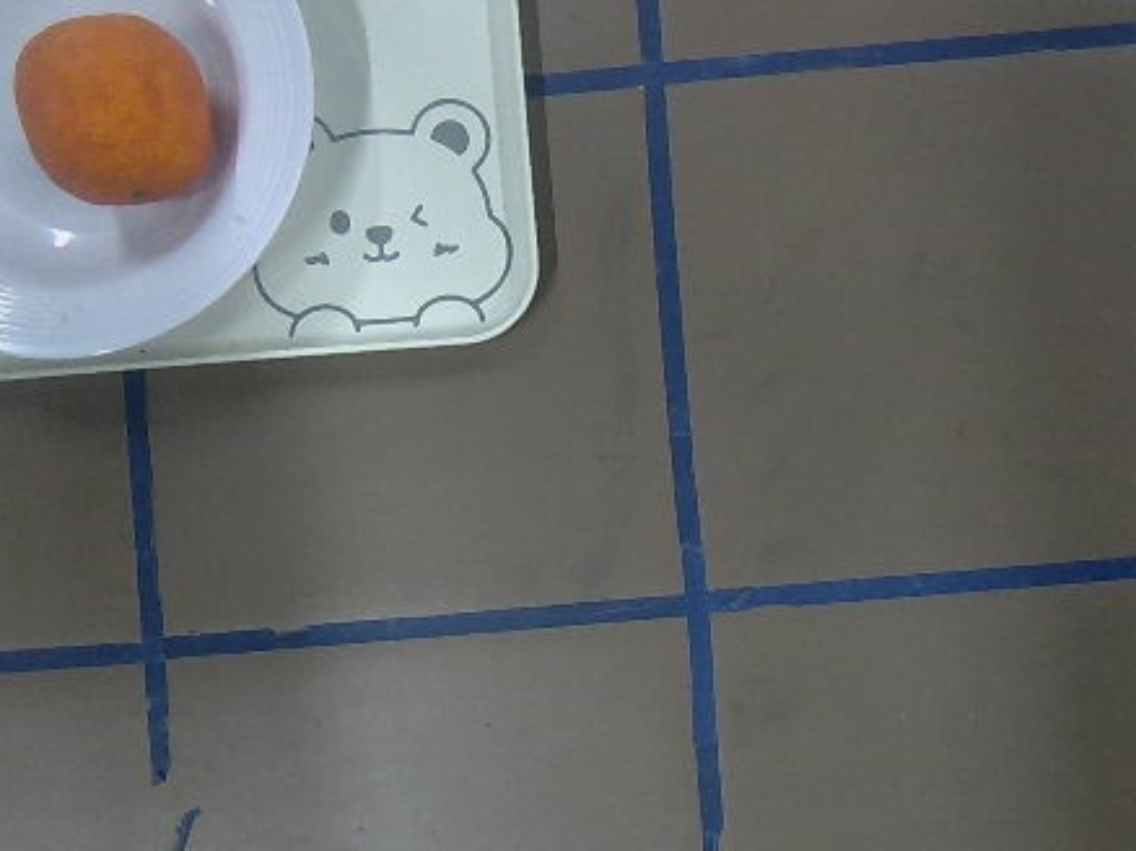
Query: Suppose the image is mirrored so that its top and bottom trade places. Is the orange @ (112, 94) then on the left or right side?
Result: left
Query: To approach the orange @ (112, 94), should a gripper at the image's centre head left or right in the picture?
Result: left
